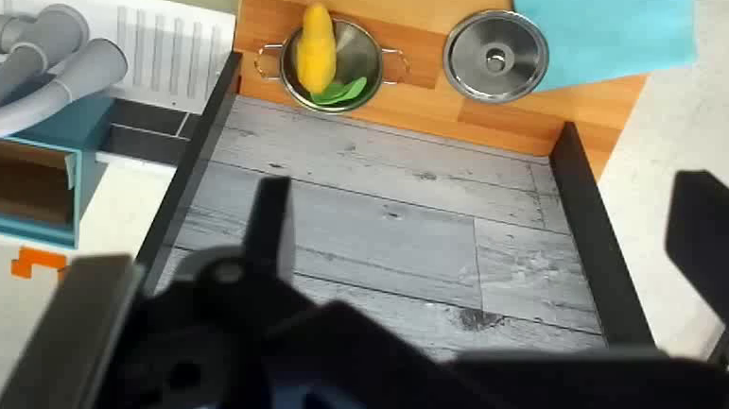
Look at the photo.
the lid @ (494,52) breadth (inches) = 3.8
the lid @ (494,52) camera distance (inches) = 25.7
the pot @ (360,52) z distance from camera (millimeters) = 657
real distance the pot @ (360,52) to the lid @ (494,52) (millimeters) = 126
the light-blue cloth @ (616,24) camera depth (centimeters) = 62.5
